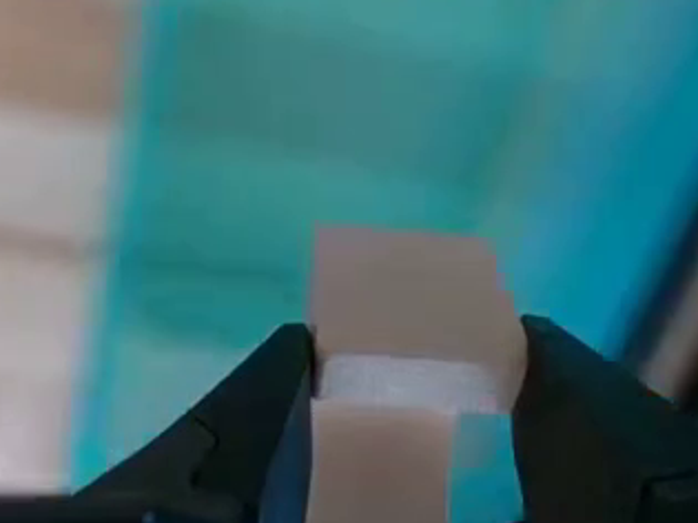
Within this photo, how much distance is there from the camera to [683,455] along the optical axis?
67 mm

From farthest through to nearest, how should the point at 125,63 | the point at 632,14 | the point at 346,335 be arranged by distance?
the point at 632,14 → the point at 125,63 → the point at 346,335

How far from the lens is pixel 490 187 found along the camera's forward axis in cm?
23.7

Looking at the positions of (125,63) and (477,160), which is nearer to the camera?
(125,63)

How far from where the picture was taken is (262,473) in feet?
0.21

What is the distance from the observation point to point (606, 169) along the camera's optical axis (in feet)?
0.80

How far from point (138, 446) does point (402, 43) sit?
16.7 centimetres

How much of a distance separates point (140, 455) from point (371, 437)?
64 mm

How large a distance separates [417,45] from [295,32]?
0.118 ft

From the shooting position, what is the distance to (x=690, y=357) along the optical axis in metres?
0.25

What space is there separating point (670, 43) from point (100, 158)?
0.18m

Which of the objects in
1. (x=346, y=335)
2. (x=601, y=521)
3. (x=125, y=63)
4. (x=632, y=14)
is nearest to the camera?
(x=601, y=521)

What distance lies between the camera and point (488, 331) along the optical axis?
10.2 centimetres

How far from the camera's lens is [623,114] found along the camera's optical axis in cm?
23.4

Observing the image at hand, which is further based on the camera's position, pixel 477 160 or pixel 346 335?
pixel 477 160

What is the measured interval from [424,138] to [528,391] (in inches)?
5.60

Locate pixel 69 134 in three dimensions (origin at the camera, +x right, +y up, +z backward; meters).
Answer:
(-0.079, 0.036, -0.199)

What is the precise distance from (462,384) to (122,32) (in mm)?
142

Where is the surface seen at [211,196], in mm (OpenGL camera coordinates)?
(-42, 20, -218)

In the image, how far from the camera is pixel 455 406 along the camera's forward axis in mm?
99

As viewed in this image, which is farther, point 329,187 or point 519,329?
point 329,187

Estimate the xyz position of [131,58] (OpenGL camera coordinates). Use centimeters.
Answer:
(-6.0, 5.6, -19.3)

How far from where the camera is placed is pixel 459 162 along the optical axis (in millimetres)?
230
